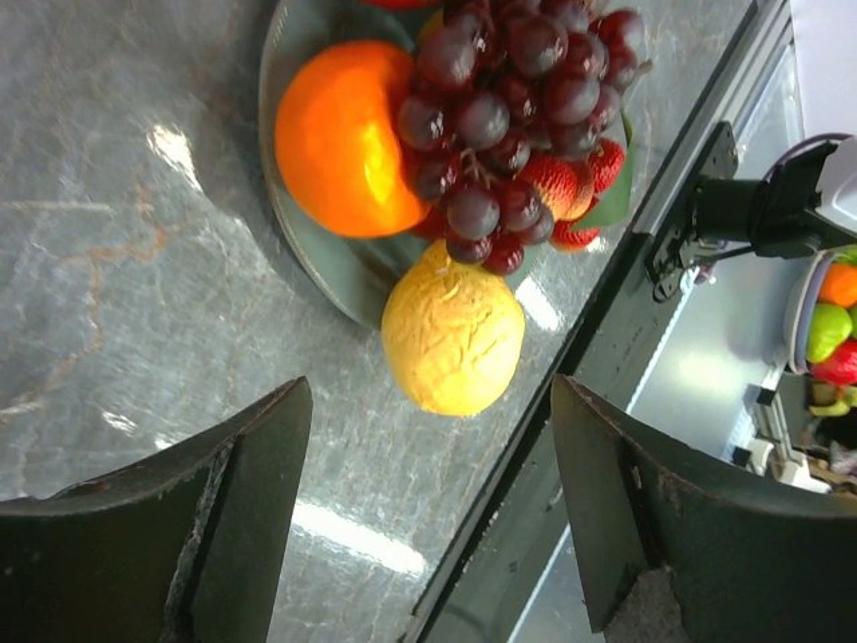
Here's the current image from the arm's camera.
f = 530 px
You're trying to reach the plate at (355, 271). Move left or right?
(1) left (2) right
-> (1) left
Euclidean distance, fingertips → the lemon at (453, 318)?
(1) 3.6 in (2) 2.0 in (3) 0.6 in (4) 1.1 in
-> (1) 3.6 in
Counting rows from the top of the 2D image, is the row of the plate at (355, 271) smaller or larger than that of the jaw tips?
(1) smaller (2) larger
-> (1) smaller
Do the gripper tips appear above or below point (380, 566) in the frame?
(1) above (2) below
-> (1) above
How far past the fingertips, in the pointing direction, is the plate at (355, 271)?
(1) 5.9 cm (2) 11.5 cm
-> (2) 11.5 cm
